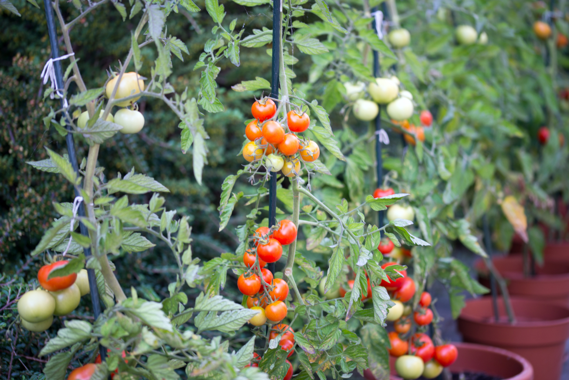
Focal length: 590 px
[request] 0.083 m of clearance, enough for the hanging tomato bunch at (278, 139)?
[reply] no
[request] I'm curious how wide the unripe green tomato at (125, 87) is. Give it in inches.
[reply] Roughly 2.3 in.
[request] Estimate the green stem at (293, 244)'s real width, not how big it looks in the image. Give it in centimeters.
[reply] Roughly 1.2 cm.
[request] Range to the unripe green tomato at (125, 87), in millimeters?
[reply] About 856 mm.
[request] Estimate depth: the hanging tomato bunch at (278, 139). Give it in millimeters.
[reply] 864 mm from the camera.
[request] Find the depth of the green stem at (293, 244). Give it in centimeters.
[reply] I'd say 97.0 cm.
